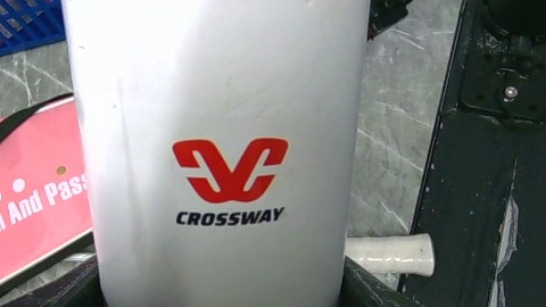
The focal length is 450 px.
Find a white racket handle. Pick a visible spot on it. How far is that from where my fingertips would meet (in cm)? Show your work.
Where the fingertips would meet: at (229, 260), depth ≈ 14.9 cm
White racket handle: at (381, 255), depth ≈ 32.3 cm
Ahead = object depth - fingertip depth = 32.3 - 14.9 = 17.4 cm
Right of the fingertips ≈ 10.3 cm
Down from the fingertips ≈ 1.7 cm
Total distance = sqrt(ahead^2 + right^2 + down^2) = sqrt(17.4^2 + 10.3^2 + 1.7^2) = 20.3 cm
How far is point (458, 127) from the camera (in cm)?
36.7
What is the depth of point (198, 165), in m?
0.080
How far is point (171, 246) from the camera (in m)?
0.087
